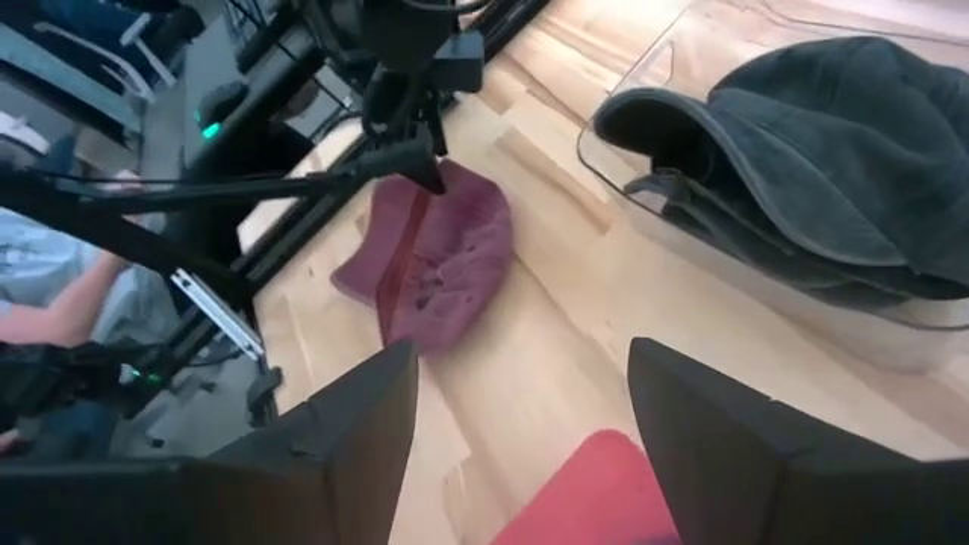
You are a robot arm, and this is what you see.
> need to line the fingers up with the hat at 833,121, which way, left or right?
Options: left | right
right
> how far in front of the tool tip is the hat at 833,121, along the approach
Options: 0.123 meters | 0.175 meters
0.175 meters
